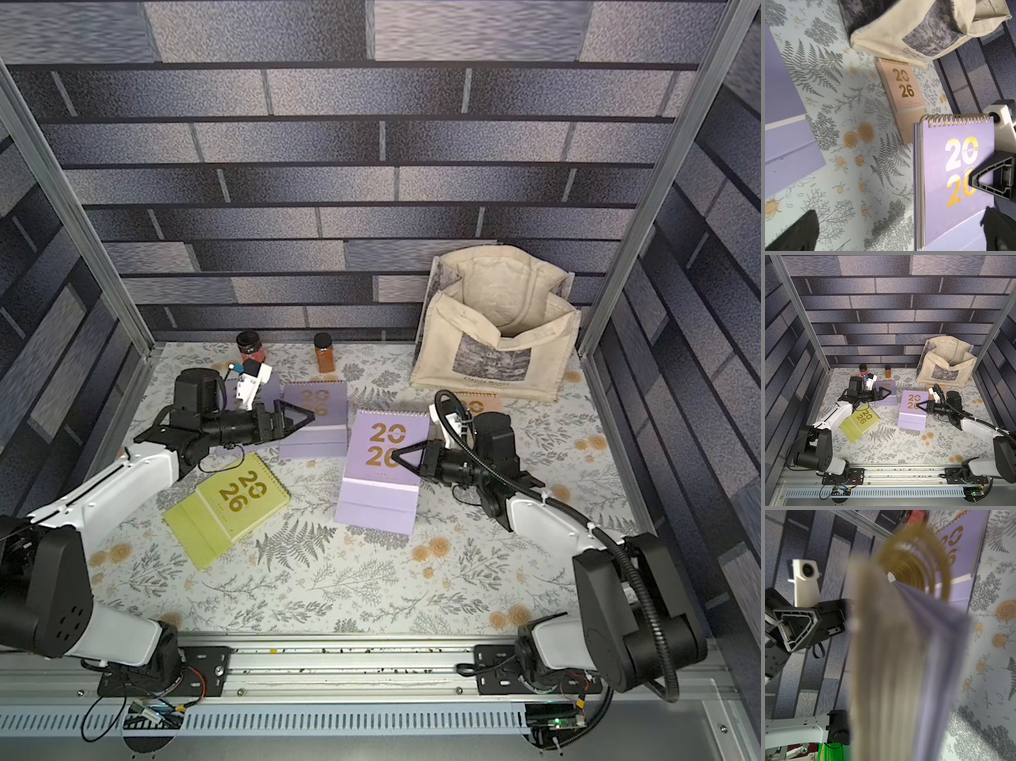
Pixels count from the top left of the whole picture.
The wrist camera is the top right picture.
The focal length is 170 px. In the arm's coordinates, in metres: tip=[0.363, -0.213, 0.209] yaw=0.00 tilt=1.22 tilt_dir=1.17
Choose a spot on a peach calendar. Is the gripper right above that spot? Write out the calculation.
Peach calendar: at (904, 95)
Where the gripper would land: (783, 228)
Error right in the picture ≈ 0.193 m
Error up in the picture ≈ 0.300 m
Picture right, in the arm's axes = (cos(yaw), sin(yaw)) = (cos(0.00), sin(0.00)) = (1.000, 0.000)
Picture up, in the arm's axes = (-sin(yaw), cos(yaw)) = (0.000, 1.000)
Move = error right · picture right + error up · picture up = 0.193 · (1.000, 0.000) + 0.300 · (0.000, 1.000) = (0.193, 0.300) m
Target = tip + move = (0.363, -0.213) + (0.193, 0.300) = (0.556, 0.087) m
Length of the move = √(0.193² + 0.300²) = 0.357 m
Lined up (within 0.02 m)? 0.357 ≥ 0.02, so no
